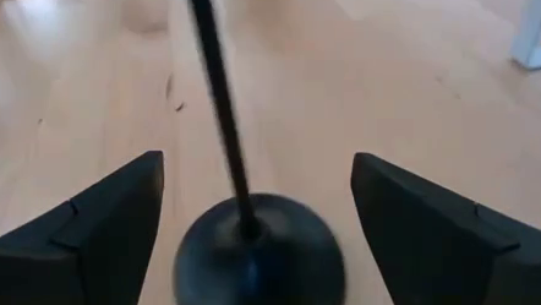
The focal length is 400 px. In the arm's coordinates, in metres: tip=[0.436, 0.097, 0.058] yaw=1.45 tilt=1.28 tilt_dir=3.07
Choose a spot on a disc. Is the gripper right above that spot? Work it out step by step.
Disc: at (268, 281)
Where the gripper would land: (263, 169)
Error right in the image ≈ -0.005 m
Error up in the image ≈ 0.000 m
Image right, in the arm's axes = (cos(yaw), sin(yaw)) = (cos(1.45), sin(1.45)) = (0.121, 0.993)
Image up, in the arm's axes = (-sin(yaw), cos(yaw)) = (-0.993, 0.121)
Move = error right × image right + error up × image up = -0.005 × (0.121, 0.993) + 0.000 × (-0.993, 0.121) = (-0.001, -0.005) m
Goal = tip + move = (0.436, 0.097) + (-0.001, -0.005) = (0.435, 0.092) m
Distance to move = √((-0.001)² + (-0.005)²) = 0.005 m
Lined up (within 0.02 m)? 0.005 < 0.02, so yes
